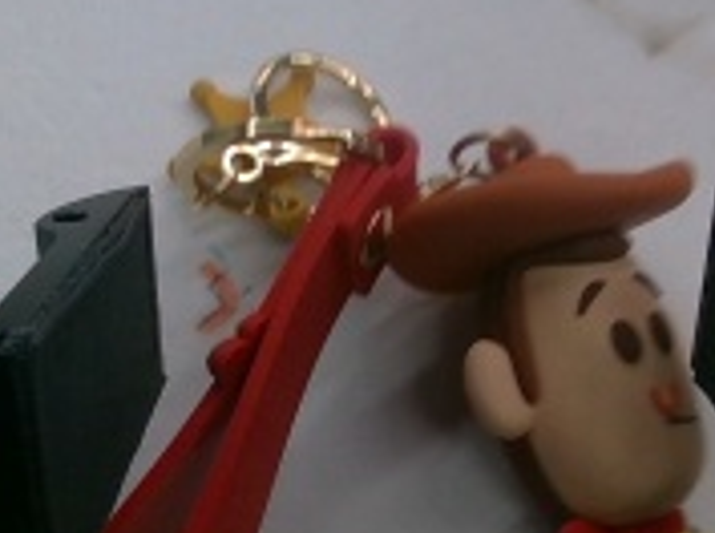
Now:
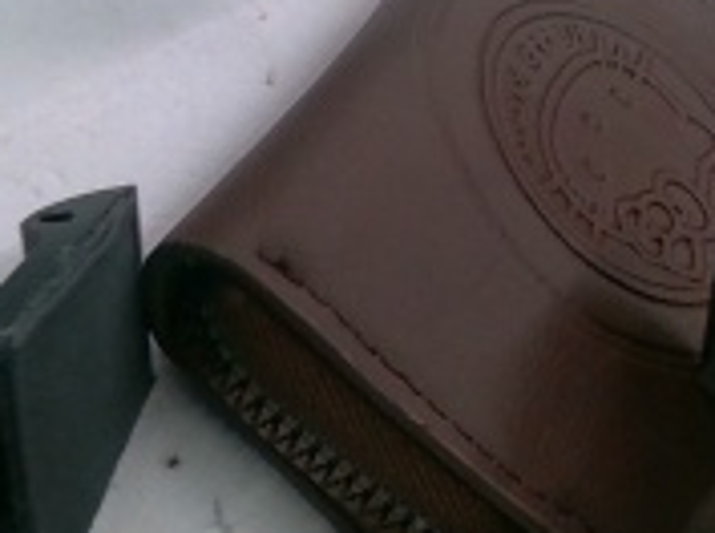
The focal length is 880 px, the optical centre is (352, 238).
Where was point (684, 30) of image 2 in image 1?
out of view
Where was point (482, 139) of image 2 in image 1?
out of view
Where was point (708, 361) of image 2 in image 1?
on the gripper
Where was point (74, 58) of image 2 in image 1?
out of view
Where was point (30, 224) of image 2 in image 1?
on the gripper
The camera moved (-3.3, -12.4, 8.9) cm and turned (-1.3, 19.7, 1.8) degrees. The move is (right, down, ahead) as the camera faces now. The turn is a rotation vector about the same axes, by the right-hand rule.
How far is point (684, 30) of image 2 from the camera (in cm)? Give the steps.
In image 1: out of view, so can't triangulate
Depth ≈ 14.1 cm
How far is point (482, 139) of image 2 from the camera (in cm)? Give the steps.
In image 1: out of view, so can't triangulate
Depth ≈ 10.0 cm
